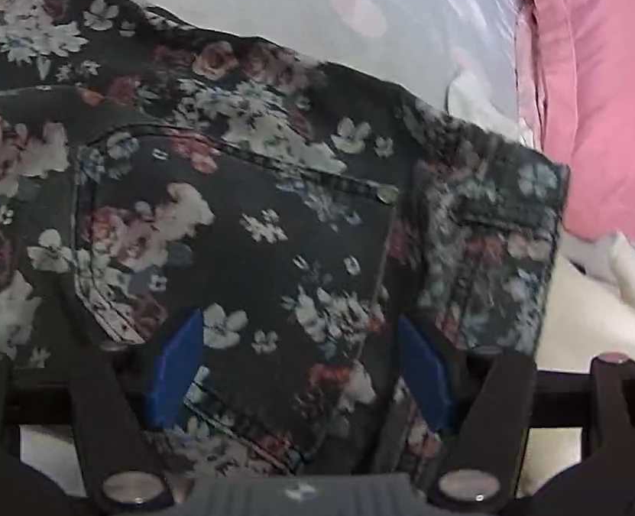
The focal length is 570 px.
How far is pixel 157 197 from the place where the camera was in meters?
0.20

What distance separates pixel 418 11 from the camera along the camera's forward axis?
22.16 inches

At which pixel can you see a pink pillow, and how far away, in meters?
[626, 99], 0.638 meters

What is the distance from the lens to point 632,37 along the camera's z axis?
698 mm

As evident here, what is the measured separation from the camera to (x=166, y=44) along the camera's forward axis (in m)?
0.26

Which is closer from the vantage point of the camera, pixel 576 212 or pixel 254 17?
pixel 254 17

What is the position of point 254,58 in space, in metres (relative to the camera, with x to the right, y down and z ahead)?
(-0.031, -0.097, 0.268)

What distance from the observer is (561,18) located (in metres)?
0.73

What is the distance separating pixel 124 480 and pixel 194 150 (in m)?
0.18

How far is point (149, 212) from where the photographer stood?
7.94 inches

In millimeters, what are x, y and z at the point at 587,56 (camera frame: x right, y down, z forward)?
(367, -262, 676)

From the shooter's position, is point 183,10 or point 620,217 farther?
point 620,217

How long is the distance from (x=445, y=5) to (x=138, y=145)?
1.749 feet

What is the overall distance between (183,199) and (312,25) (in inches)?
10.60

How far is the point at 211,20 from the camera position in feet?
1.14

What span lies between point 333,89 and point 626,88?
0.56m

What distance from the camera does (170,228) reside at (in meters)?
0.20

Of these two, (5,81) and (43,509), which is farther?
(5,81)

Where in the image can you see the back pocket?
(229, 222)
